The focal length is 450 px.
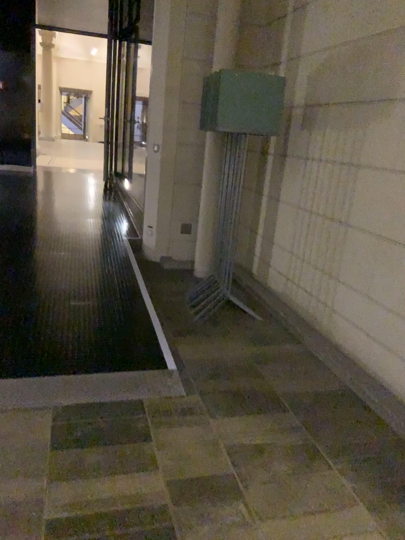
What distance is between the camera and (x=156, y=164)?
472 cm

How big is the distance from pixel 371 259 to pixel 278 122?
1.52m

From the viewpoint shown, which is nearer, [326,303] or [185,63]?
[326,303]

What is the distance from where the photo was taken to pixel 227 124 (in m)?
3.24

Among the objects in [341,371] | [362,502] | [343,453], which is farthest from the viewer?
[341,371]

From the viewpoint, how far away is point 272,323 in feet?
11.7

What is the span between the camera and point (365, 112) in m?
2.89

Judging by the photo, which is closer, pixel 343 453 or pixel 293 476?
pixel 293 476

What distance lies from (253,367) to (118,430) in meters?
1.02

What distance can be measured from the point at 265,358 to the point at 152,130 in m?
2.83

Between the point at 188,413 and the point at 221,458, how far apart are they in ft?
1.15

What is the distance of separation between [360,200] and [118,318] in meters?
1.84

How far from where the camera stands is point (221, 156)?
4133 mm

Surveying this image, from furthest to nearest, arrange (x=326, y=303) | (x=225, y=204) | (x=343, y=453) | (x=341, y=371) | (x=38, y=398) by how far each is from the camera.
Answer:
1. (x=225, y=204)
2. (x=326, y=303)
3. (x=341, y=371)
4. (x=38, y=398)
5. (x=343, y=453)

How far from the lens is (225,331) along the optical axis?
332 centimetres

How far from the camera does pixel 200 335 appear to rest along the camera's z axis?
10.5ft

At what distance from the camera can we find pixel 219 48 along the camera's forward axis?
4453mm

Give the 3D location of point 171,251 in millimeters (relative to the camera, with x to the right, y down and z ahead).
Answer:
(-338, -143, 4918)

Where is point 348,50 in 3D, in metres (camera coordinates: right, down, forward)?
(1.01, -1.47, 3.09)

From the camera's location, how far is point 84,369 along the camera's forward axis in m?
2.55

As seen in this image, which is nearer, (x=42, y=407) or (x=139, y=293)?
(x=42, y=407)

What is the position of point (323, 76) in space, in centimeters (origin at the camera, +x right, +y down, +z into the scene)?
(92, -142, 340)

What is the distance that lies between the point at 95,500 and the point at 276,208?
3021 mm
